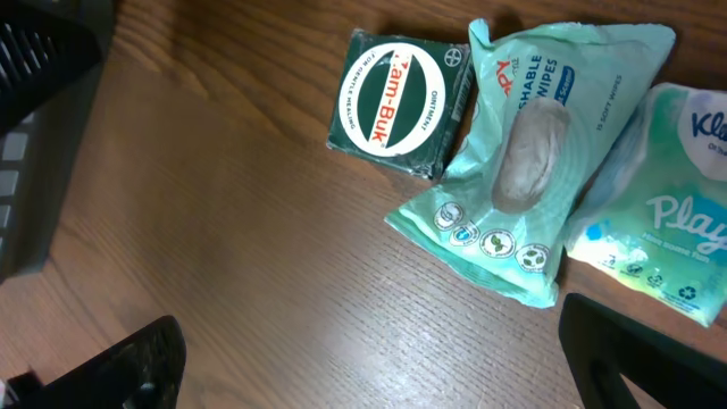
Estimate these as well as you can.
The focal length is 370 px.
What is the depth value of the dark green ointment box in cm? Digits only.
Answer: 18
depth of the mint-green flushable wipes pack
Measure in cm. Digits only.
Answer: 14
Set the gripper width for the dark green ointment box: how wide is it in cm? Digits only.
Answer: 7
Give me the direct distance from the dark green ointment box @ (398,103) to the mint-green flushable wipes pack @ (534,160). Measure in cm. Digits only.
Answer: 7
